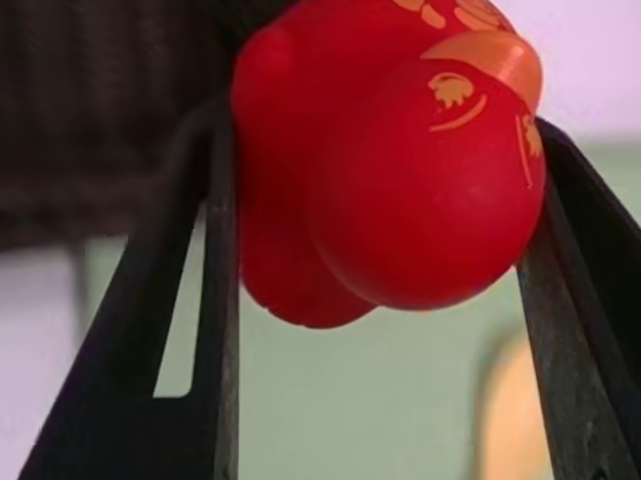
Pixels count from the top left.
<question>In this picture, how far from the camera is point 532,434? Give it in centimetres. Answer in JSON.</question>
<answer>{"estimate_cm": 33.9}</answer>
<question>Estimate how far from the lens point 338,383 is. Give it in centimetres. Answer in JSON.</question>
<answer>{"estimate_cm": 33.3}</answer>
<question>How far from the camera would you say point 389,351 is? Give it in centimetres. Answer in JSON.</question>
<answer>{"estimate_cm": 33.8}</answer>
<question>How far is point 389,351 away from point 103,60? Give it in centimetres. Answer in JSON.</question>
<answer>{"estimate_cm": 15.5}</answer>
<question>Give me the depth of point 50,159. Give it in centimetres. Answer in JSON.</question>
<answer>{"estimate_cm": 30.4}</answer>
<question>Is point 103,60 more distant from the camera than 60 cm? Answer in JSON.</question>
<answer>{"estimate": false}</answer>
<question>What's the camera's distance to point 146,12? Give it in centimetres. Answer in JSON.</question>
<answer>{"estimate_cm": 32.6}</answer>
